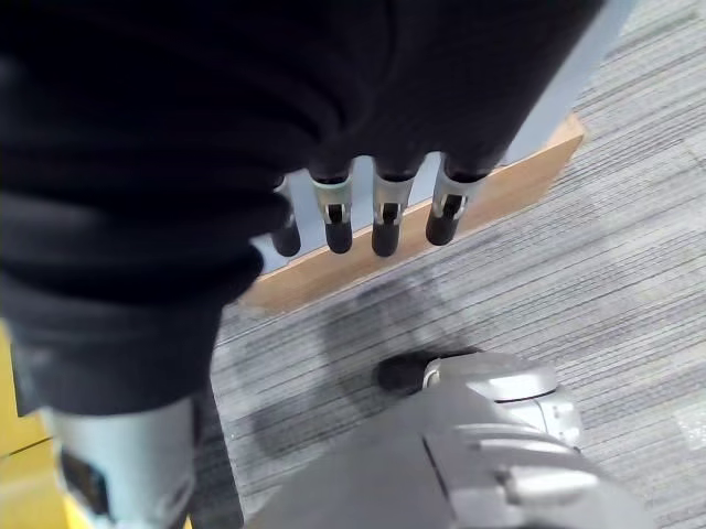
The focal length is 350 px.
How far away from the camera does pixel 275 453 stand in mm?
592

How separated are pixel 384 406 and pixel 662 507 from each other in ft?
1.245

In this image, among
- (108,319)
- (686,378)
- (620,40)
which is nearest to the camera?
(108,319)

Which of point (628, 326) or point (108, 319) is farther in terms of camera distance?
point (628, 326)

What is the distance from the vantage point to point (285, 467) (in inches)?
23.00

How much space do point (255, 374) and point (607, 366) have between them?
0.546 metres

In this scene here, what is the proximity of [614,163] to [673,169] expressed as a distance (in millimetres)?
76

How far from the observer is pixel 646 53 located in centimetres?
52.3

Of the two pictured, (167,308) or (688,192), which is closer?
(167,308)

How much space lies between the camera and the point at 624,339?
492 millimetres

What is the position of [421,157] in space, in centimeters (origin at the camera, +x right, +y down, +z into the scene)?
(2.8, -4.0, 11.2)

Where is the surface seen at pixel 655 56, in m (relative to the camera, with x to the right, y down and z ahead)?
(0.487, -0.340, 0.518)

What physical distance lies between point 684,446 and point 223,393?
689mm

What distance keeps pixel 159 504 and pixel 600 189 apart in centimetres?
65.7

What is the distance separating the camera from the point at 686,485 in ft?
1.440

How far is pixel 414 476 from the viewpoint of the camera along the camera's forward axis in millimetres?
179

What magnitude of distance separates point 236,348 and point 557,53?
63.6 cm

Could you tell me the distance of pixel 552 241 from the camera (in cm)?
53.8

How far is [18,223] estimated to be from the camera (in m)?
0.063

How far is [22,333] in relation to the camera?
0.070m

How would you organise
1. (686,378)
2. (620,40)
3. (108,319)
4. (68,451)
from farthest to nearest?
(620,40), (686,378), (68,451), (108,319)

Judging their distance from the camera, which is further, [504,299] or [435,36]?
[504,299]

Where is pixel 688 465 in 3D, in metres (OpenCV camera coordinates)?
(0.461, 0.243, 0.442)
